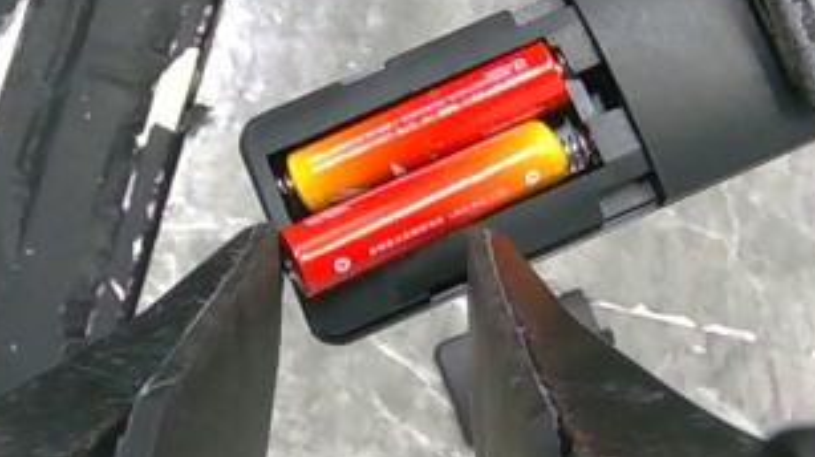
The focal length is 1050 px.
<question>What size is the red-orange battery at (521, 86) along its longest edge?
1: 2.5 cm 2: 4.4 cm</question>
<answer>2</answer>
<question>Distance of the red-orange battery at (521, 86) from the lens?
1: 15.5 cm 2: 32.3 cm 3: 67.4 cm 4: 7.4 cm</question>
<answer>1</answer>
